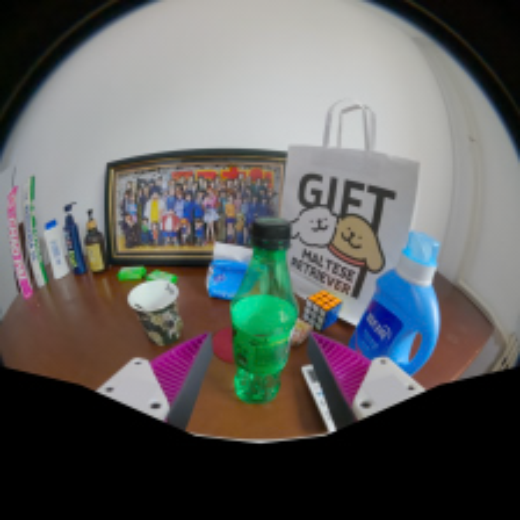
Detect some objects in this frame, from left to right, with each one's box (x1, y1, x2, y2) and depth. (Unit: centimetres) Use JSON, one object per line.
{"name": "brown pump bottle", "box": [84, 209, 107, 272], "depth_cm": 46.4}
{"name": "framed group photo", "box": [104, 149, 286, 265], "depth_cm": 55.6}
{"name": "green wrapped snack", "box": [118, 267, 146, 281], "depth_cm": 49.7}
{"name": "paper cup", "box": [128, 281, 183, 346], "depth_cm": 34.8}
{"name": "blue white packet", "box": [207, 241, 253, 299], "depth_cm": 46.4}
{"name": "red round coaster", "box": [211, 327, 234, 364], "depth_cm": 34.1}
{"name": "green plastic bottle", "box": [230, 218, 299, 404], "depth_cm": 16.3}
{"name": "white gift bag", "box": [281, 100, 418, 325], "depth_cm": 35.3}
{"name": "rubik's cube", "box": [302, 290, 341, 330], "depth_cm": 37.0}
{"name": "white remote control", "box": [302, 364, 337, 432], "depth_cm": 27.3}
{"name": "blue detergent bottle", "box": [348, 232, 441, 376], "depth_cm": 20.7}

